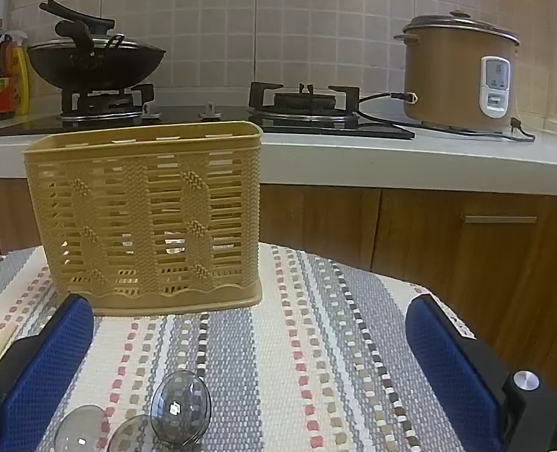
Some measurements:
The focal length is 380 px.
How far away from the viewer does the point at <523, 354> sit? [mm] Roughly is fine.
About 634 mm from the camera.

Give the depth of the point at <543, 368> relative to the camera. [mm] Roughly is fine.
Its depth is about 642 mm.

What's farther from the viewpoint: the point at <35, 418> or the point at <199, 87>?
The more distant is the point at <199, 87>.

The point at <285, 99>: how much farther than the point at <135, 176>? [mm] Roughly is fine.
458 mm behind.

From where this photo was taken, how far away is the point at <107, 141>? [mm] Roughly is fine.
Estimated at 310 mm.

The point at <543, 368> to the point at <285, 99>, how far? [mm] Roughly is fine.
About 805 mm apart.

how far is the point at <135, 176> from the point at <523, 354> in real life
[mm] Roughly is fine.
About 778 mm, straight-line.

